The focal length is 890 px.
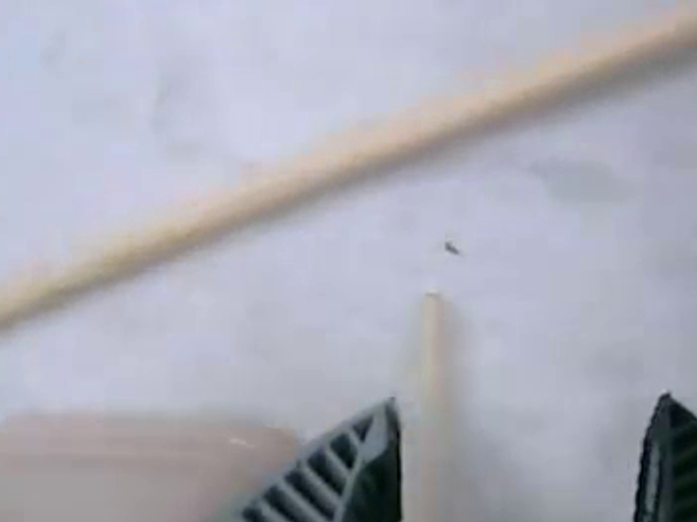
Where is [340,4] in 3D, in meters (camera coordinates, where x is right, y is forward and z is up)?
(-0.001, 0.126, 0.036)

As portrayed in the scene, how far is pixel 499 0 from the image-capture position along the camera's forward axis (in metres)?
0.119

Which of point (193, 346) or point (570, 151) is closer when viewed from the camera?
point (570, 151)

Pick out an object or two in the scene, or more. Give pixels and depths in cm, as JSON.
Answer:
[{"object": "chopstick", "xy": [429, 451], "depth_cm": 13.8}]

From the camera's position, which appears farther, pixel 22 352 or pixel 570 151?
pixel 22 352

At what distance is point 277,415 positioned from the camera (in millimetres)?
146

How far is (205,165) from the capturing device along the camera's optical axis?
13.9cm

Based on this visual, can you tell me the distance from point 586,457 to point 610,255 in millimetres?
31

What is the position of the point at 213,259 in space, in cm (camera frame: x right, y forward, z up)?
(-2.1, 14.3, 0.0)

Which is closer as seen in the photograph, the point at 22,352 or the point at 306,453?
the point at 306,453

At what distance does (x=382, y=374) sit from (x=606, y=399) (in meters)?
0.034

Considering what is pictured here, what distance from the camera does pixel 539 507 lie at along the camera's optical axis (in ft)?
0.441

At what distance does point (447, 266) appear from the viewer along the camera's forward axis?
130 millimetres

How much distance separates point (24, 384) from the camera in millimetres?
160

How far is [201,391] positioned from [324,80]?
0.180ft

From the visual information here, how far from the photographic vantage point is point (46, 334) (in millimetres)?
156

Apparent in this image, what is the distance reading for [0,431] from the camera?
0.161 meters
